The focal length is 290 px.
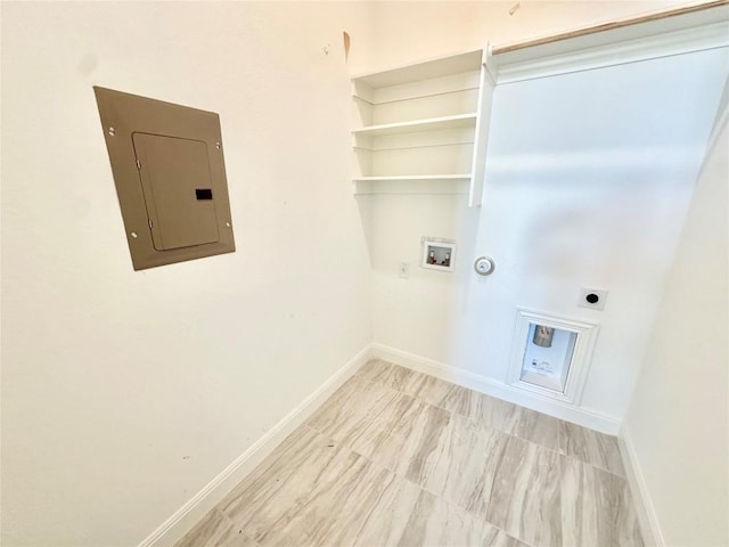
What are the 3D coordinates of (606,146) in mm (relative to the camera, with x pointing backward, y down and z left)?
(-1427, -623, -1188)

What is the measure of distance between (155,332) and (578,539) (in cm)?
187

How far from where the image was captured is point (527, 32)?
1.53 metres

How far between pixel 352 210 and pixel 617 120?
1.45 metres

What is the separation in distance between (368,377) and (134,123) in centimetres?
201

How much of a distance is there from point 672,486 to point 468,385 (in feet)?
3.62

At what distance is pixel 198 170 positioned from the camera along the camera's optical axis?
3.51ft

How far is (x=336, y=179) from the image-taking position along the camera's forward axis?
1772 millimetres

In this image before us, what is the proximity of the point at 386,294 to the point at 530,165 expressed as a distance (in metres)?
1.28

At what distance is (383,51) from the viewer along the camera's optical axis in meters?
1.91

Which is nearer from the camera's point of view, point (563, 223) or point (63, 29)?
point (63, 29)

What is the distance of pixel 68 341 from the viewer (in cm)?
85

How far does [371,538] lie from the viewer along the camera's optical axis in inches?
48.1

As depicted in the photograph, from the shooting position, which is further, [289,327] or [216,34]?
[289,327]

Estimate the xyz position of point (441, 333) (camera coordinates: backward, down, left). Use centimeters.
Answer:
(-215, 44, -57)

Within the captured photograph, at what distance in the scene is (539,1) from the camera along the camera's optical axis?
4.83 feet

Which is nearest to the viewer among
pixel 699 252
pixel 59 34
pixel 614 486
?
pixel 59 34

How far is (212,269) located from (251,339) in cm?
40

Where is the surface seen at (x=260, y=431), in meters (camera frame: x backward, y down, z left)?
(-1.54, 0.83, 0.55)

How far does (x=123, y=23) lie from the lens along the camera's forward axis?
2.74ft

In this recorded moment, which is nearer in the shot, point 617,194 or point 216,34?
point 216,34

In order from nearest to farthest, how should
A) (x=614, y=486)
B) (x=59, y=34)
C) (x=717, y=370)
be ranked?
1. (x=59, y=34)
2. (x=717, y=370)
3. (x=614, y=486)

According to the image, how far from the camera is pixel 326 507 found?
1.34m
